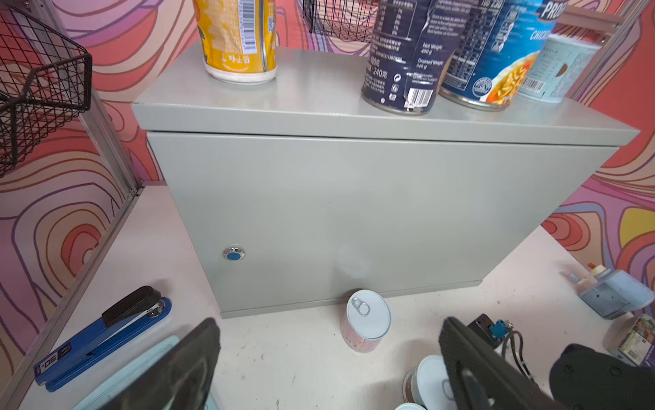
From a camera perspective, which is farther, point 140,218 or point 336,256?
point 140,218

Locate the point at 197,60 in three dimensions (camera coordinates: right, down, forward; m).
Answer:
(-0.139, -0.139, 0.240)

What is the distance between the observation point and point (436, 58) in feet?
0.61

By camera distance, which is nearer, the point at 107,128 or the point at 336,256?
the point at 336,256

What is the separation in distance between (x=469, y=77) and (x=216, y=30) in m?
0.25

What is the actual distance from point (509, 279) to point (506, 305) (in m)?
0.07

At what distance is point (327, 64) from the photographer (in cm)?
29.5

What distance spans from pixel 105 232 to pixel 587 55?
89.9 cm

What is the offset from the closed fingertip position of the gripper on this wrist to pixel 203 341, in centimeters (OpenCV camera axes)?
(-4.8, 0.0, -0.6)

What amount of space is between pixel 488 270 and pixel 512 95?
34.9cm

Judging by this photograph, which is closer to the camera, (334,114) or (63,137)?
(334,114)

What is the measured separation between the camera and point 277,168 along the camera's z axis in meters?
0.22

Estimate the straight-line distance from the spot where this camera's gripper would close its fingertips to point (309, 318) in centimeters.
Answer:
35.6

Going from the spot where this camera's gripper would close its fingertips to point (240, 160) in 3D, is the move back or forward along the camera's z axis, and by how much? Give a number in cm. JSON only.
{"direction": "forward", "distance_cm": 11.3}

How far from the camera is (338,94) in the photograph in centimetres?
22.7

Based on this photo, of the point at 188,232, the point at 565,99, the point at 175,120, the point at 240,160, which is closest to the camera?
the point at 175,120

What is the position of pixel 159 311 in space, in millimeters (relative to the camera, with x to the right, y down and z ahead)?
(-286, 172, 384)

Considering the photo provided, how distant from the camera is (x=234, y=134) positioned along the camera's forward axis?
0.19 metres

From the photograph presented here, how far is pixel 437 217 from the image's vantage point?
319mm

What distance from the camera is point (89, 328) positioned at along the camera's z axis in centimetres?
32.3

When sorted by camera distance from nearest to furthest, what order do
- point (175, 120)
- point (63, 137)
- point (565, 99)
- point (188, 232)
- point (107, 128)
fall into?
point (175, 120) → point (188, 232) → point (565, 99) → point (63, 137) → point (107, 128)

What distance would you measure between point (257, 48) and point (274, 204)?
13.7 cm

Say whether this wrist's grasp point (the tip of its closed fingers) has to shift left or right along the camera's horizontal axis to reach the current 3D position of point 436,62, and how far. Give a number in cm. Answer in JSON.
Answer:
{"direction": "right", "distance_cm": 8.8}

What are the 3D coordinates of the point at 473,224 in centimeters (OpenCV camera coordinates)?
(21.8, 3.4, 34.7)

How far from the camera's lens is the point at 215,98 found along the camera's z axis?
18.4cm

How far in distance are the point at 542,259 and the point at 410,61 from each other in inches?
26.70

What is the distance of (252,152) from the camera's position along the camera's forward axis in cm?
20.4
